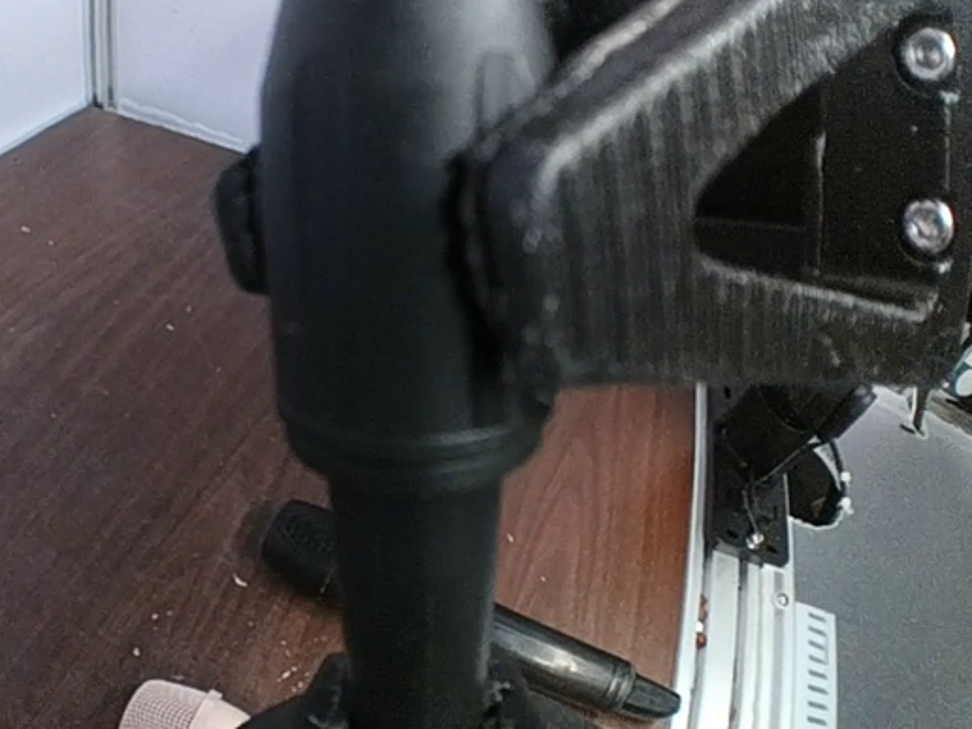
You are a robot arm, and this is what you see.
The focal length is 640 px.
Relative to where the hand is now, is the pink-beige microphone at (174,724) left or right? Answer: Hmm, left.
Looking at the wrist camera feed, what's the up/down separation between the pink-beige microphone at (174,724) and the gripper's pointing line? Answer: Moving 13.6 cm down aligns it.
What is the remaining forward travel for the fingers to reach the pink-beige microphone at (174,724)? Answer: Approximately 7.0 cm.
